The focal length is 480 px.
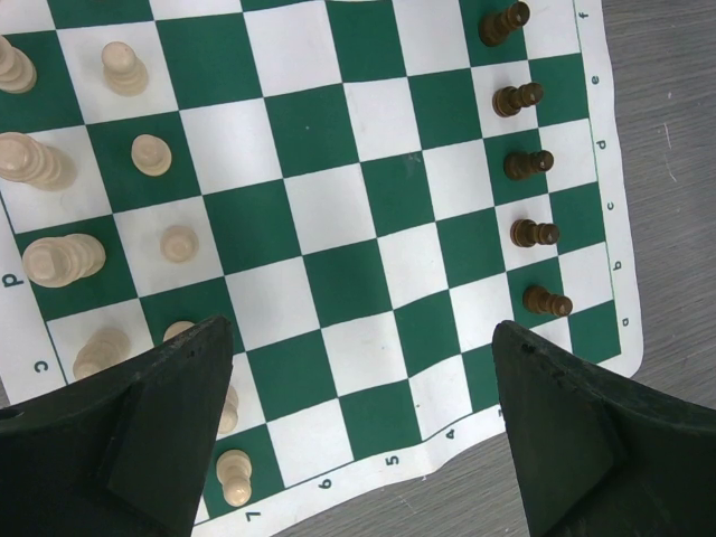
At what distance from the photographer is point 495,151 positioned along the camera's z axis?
0.260 meters

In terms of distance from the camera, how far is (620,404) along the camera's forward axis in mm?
78

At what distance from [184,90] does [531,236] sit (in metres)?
0.184

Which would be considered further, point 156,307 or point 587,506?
point 156,307

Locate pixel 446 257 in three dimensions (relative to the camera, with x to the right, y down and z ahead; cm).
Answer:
(4.7, -0.6, 25.6)

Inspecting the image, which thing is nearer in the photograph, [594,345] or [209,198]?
[209,198]

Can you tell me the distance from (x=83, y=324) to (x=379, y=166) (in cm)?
15.1

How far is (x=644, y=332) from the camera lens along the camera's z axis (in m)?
0.310

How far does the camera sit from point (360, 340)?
0.803ft

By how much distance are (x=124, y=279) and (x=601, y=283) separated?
26.3 centimetres

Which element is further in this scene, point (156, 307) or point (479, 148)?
point (479, 148)

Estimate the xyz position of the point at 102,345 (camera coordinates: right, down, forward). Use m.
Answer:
(-0.100, 0.030, 0.190)

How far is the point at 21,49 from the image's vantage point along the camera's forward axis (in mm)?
189

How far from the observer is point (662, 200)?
0.304 m

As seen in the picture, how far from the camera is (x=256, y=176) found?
221 millimetres

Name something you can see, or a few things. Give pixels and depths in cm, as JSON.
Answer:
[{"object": "board", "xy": [342, 224], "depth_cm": 23.6}]

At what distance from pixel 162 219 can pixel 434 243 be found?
132mm

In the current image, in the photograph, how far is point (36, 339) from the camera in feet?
0.655
